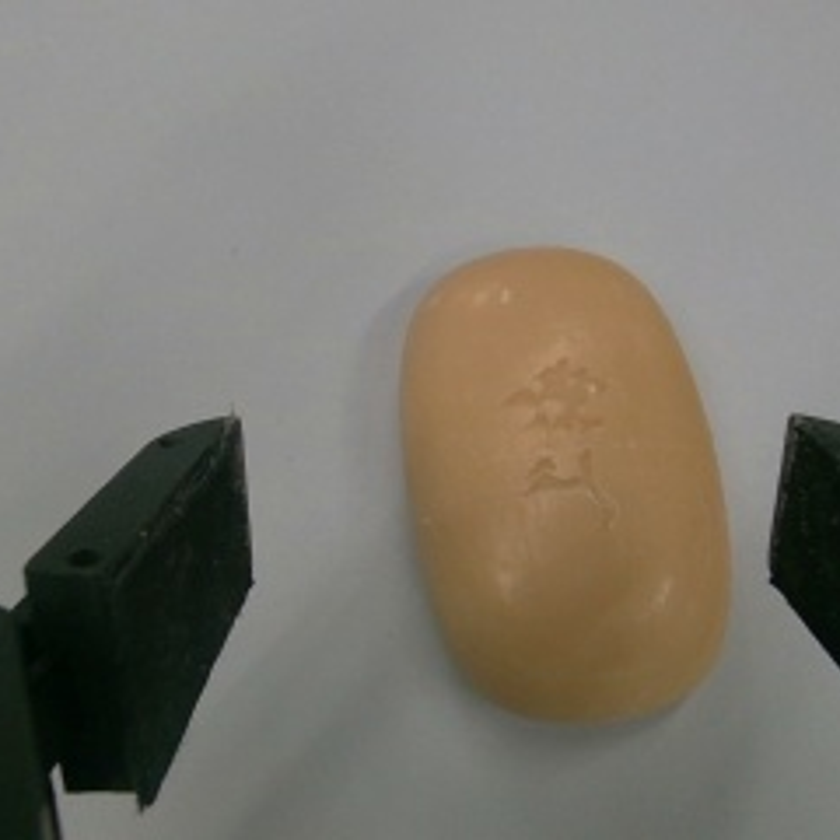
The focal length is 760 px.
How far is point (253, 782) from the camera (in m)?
0.137
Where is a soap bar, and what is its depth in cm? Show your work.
Pixel: (565, 474)
Opposite edges: (526, 251), (601, 721)
Span in the image = √((601 - 526)² + (721 - 251)²) = 476 px
True span ≈ 8.8 cm
Depth = focal length × true span / span in the image = 760 × 8.8 / 476 = 14.1 cm
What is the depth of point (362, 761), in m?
0.138
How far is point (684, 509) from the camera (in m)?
0.131
